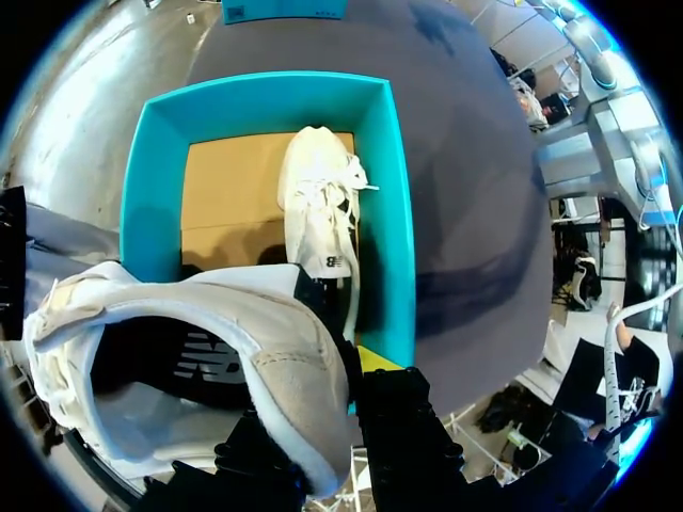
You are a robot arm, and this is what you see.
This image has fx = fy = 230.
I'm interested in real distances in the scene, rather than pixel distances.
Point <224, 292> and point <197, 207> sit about 27.3cm from each other.
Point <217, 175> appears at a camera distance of 28.8cm.
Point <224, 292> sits 8.6cm from the camera.
